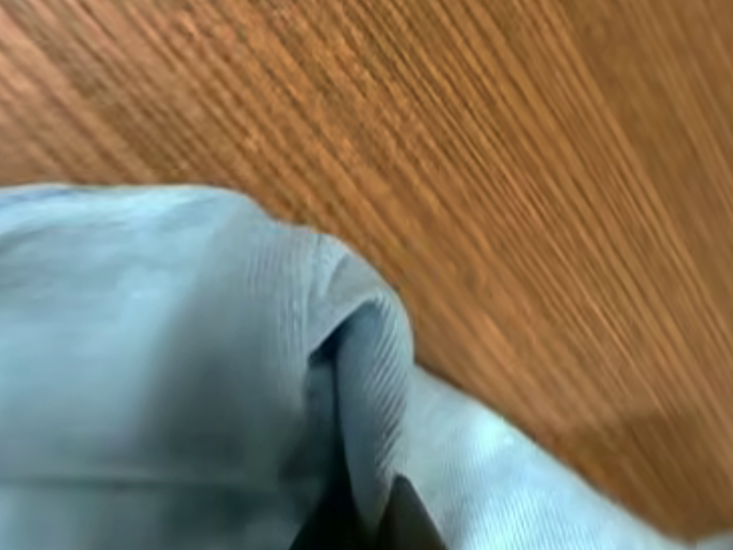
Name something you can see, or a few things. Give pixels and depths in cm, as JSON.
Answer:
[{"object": "blue cloth", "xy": [93, 414], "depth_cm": 8.6}]

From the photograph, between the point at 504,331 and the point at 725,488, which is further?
the point at 725,488

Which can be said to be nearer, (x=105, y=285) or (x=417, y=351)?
(x=105, y=285)

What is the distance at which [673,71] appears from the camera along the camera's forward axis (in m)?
0.14

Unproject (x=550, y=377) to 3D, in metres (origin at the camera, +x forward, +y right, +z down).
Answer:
(0.125, 0.035, 0.020)

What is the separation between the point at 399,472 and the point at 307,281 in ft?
0.10

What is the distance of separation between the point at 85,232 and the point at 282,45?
0.131 ft

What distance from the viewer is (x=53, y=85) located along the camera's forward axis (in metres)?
0.09

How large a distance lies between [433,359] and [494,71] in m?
0.05

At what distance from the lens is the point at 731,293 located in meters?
0.15

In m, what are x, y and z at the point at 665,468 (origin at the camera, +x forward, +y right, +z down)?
(0.141, 0.065, 0.042)

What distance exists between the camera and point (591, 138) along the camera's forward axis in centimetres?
12.6

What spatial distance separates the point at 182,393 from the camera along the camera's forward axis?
0.09 meters

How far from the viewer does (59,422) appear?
84 millimetres

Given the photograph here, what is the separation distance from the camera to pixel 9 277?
0.264ft

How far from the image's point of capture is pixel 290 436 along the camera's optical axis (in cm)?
9.5

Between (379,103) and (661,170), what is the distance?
0.07 m
